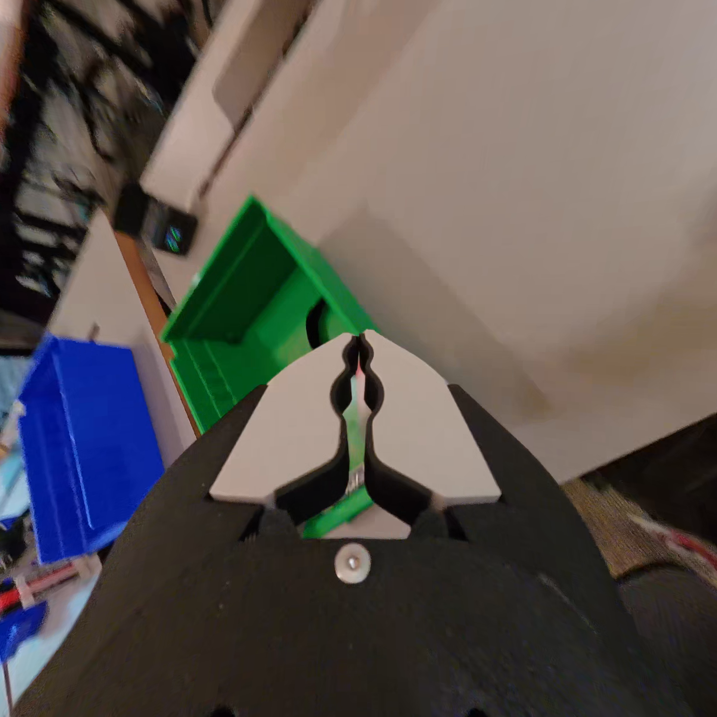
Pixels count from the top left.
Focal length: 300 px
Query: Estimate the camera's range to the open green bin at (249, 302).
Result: about 39.5 centimetres
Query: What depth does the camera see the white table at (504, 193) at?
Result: about 27.3 centimetres
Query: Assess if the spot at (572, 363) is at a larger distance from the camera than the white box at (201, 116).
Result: no
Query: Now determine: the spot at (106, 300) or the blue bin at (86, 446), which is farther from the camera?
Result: the spot at (106, 300)
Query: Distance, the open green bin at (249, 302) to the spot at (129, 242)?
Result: about 36.9 centimetres
